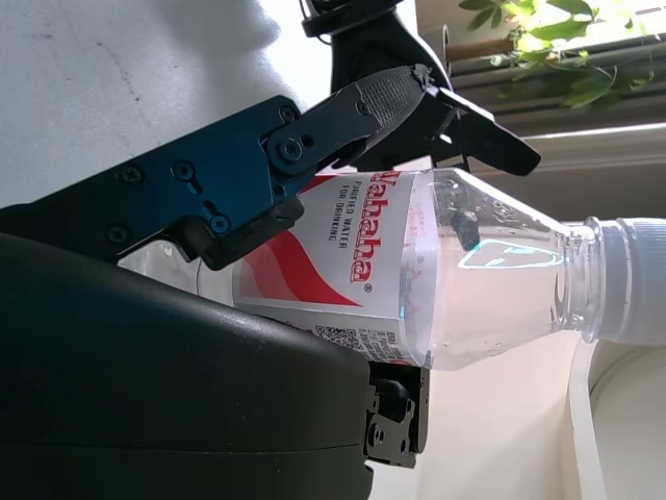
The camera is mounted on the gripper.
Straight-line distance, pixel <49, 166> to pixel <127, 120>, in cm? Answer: I get 3.5 centimetres.
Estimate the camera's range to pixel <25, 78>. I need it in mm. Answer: The depth is 117 millimetres.
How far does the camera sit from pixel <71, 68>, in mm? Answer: Pixel <71, 68> sits about 129 millimetres away.
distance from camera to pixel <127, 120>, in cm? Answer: Estimated at 14.8 centimetres.
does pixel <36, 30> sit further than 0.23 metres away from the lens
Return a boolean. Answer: False
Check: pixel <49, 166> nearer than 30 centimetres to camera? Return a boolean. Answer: True
